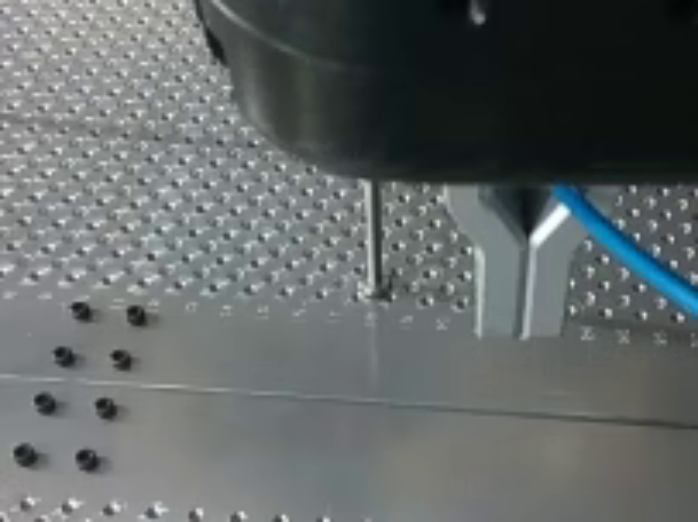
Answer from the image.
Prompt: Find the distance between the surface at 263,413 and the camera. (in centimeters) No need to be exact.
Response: About 54 centimeters.

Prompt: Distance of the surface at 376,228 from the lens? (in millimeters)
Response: It's roughly 553 millimeters from the lens.

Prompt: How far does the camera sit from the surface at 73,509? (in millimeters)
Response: Depth: 508 millimeters.

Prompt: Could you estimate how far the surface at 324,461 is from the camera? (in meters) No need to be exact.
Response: Around 0.52 meters.

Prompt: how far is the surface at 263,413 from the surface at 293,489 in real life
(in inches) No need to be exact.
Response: Approximately 2 inches.

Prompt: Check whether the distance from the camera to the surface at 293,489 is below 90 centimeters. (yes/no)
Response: yes

